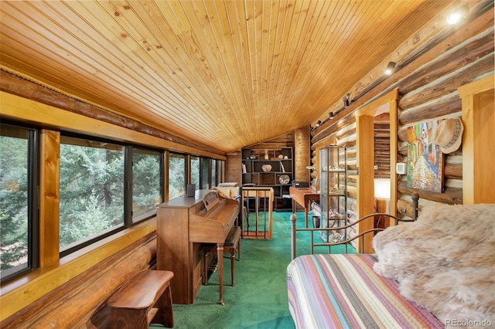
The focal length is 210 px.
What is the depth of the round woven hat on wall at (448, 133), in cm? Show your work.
Edges: (449, 118), (449, 153)
Real size ≈ 29.6 cm
Apparent size = 153 - 118 = 35 px
Depth = focal length · real size / apparent size = 210 · 29.6 / 35 = 177.6 cm
